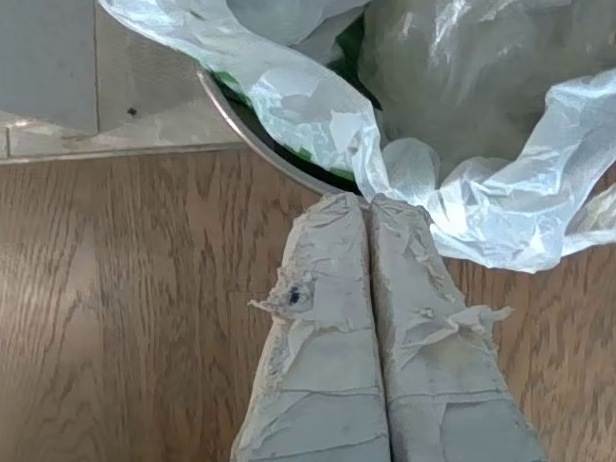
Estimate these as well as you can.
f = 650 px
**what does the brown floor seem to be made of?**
wood or wood-look planks

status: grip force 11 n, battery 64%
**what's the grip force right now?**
the grip force is 11 n.

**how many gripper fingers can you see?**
there are two gripper fingers.

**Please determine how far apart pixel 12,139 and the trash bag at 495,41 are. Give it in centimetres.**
approximately 53.7 cm

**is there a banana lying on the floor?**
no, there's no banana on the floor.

